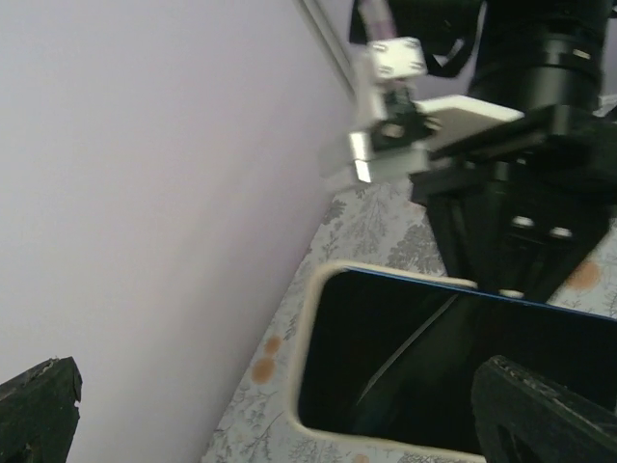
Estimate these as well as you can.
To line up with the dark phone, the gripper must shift right.
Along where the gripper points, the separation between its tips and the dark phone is 72 millimeters.
